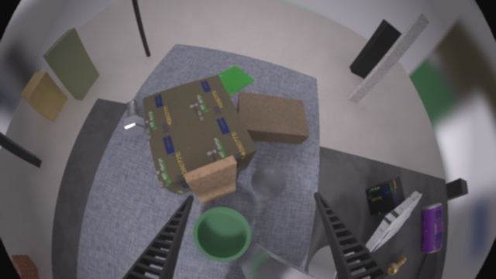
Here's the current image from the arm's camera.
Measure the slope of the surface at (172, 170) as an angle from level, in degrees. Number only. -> 0
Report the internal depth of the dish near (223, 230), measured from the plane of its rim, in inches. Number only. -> 0.8
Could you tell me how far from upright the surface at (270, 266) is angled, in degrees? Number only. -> 90
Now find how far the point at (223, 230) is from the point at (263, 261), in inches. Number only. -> 3.0
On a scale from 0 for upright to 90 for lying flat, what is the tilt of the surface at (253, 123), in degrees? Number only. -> 90
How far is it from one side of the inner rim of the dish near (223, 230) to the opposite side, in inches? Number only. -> 2.1
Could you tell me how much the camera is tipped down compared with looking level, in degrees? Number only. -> 63
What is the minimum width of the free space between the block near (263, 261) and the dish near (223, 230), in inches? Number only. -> 0.3
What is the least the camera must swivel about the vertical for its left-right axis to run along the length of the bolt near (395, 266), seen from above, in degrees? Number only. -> 6
